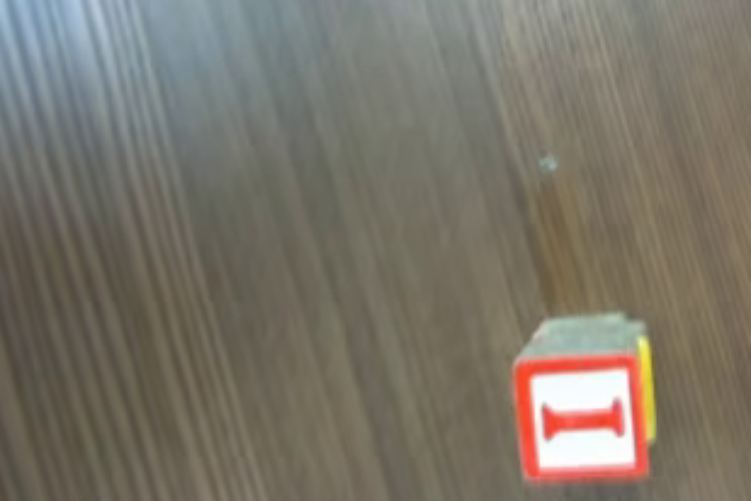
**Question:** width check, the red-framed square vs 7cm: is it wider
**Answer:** No

